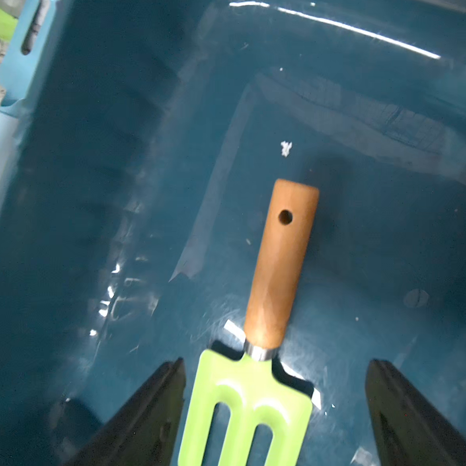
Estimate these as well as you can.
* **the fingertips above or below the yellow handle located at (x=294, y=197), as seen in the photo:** below
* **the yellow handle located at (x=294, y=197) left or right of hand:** right
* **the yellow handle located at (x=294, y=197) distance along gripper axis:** 5.7 centimetres
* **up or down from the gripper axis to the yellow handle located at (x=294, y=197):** up
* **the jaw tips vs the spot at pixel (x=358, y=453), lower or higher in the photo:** higher
